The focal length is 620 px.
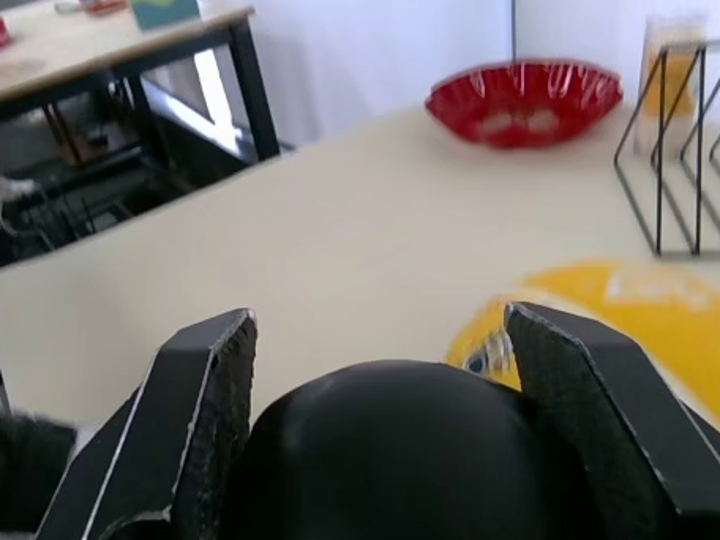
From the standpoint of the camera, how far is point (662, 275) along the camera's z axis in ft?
0.919

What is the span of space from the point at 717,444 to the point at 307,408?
1.79 inches

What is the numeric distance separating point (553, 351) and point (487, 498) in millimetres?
24

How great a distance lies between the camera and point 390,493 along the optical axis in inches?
2.62

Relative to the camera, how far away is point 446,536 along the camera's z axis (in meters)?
0.064

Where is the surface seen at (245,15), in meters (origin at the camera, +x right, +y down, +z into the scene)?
(-0.273, -0.605, 1.465)

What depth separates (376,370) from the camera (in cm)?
8.4

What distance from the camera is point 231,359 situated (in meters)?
0.081

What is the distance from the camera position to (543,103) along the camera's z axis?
0.835 metres

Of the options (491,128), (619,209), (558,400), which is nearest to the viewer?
(558,400)

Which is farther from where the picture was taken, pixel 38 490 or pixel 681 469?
pixel 38 490

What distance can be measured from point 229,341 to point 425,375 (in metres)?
0.026

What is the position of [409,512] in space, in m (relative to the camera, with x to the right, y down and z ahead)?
(0.005, 0.026, 0.065)

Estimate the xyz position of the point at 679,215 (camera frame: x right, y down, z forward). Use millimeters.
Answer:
(292, -49, 583)

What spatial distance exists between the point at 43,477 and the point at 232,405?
259 mm

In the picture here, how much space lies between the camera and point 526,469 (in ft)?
0.233

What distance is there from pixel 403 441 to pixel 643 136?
68.9cm

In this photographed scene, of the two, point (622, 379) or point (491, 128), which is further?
point (491, 128)

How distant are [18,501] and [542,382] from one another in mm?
287

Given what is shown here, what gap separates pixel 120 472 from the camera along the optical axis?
0.059 meters

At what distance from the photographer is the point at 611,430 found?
0.067 m

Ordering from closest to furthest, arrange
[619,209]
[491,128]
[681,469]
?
[681,469] < [619,209] < [491,128]
